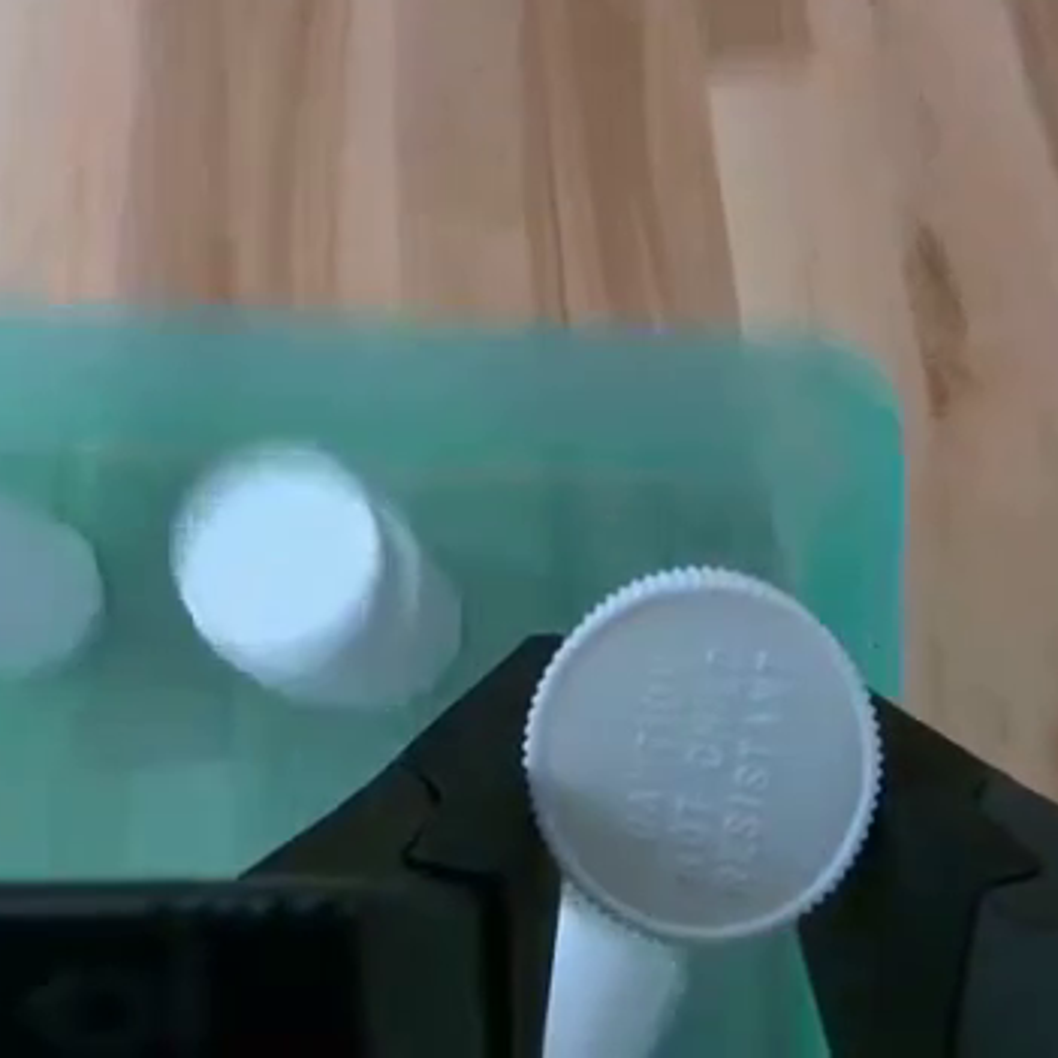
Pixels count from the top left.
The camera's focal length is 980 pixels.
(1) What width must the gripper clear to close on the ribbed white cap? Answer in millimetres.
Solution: 26mm
